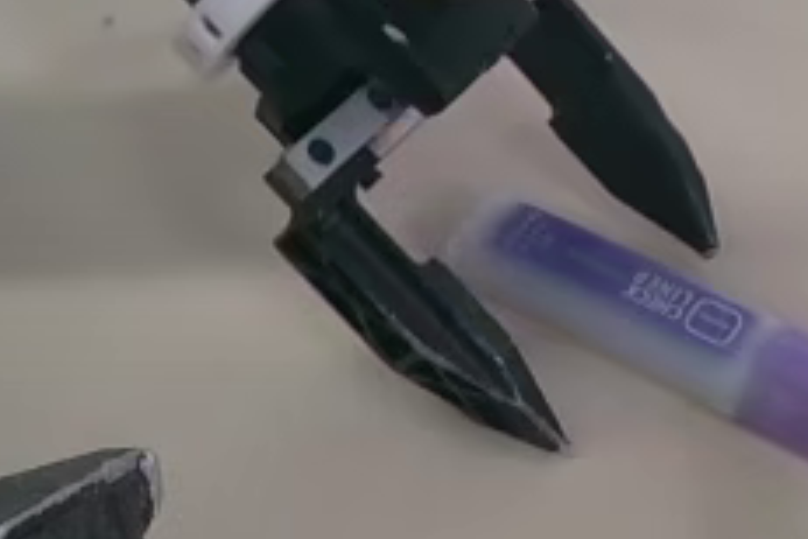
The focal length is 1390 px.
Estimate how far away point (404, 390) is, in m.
0.310
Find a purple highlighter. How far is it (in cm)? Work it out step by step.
Position in the image: (739, 362)
Opposite edges: (656, 379), (702, 288)
Span in the image = √((702 - 656)² + (379 - 288)²) = 102 px
Actual span ≈ 2.3 cm
Depth = focal length × actual span / span in the image = 1390 × 2.3 / 102 = 31.3 cm
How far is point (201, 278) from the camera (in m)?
0.326
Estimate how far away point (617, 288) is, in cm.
31.6
